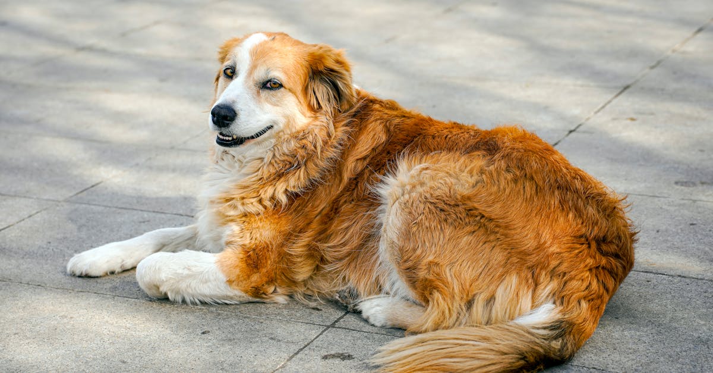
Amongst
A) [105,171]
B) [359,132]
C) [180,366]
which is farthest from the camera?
[105,171]

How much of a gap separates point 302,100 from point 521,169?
4.10 feet

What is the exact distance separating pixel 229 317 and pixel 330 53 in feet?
5.02

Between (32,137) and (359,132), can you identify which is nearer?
(359,132)

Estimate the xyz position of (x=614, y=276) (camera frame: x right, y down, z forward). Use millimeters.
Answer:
(1212, 424, 3740)

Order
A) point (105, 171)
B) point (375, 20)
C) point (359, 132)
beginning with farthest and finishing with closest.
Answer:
1. point (375, 20)
2. point (105, 171)
3. point (359, 132)

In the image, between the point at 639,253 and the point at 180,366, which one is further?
the point at 639,253

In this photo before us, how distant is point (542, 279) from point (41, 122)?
536 centimetres

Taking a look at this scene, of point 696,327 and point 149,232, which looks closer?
point 696,327

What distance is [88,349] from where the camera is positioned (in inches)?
146

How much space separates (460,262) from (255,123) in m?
1.32

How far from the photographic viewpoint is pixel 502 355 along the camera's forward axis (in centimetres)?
329

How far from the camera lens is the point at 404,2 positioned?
37.7ft

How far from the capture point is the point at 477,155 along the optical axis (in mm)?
4004

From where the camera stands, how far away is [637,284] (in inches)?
169

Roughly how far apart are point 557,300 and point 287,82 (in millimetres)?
1811

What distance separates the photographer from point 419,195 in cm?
391

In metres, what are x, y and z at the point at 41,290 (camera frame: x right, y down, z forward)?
(-1.72, 0.57, 4.36)

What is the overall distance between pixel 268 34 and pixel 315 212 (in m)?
1.02

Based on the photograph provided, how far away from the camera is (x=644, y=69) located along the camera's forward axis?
26.3 ft

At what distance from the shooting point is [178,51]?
9.39 meters

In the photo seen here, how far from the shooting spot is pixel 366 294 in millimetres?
4090

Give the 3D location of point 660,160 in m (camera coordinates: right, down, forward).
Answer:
(2.28, -0.19, 5.98)
